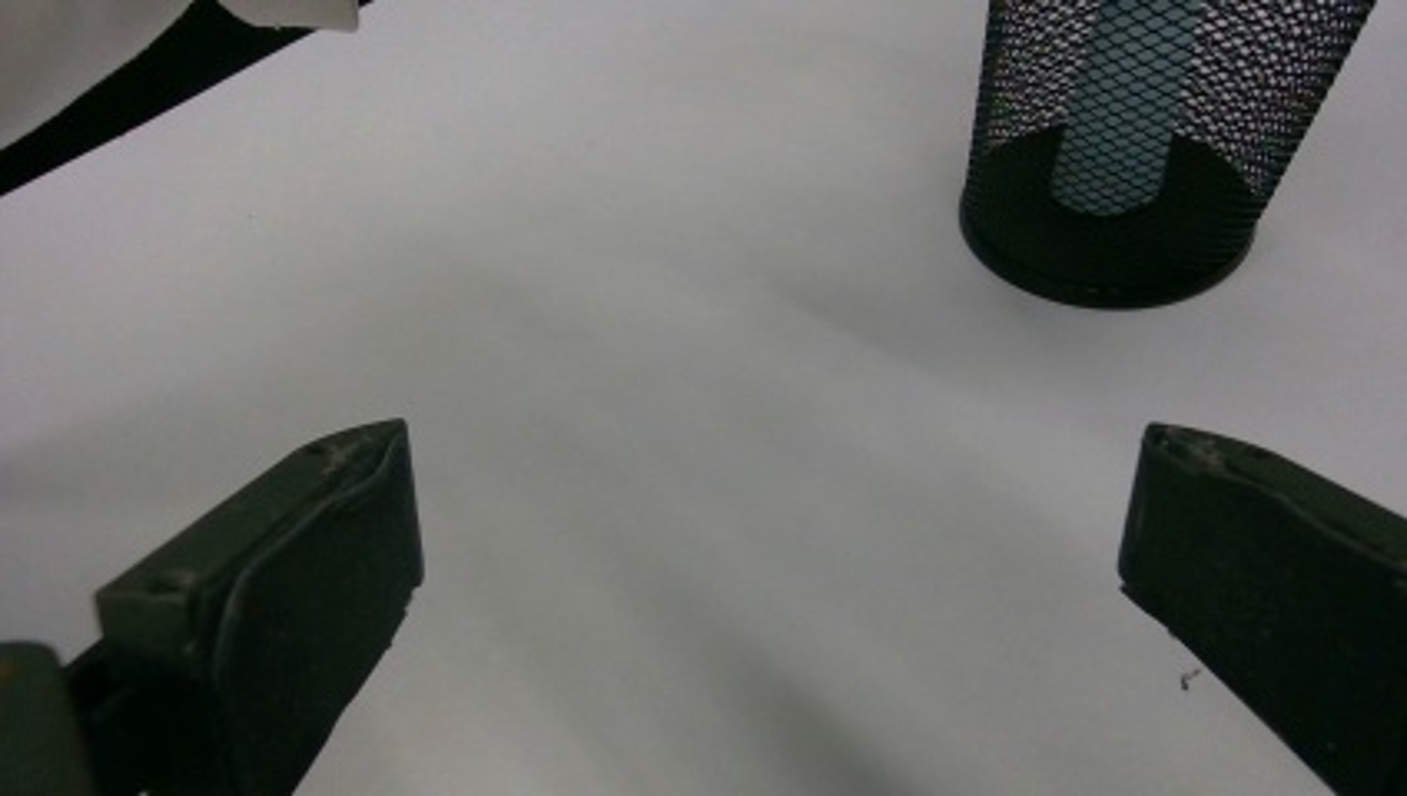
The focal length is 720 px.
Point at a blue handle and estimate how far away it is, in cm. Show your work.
Position in the image: (1129, 117)
Opposite edges: (1074, 90), (1177, 115)
Apparent span = √((1177 − 1074)² + (115 − 90)²) = 106 px
Physical span ≈ 2.5 cm
Distance from the camera = focal length × physical span ÷ apparent span = 720 × 2.5 ÷ 106 = 17.0 cm
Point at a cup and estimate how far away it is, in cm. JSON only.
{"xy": [1196, 200], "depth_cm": 18.7}
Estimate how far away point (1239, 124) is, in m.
0.174
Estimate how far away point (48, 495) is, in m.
0.238
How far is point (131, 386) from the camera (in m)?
0.265
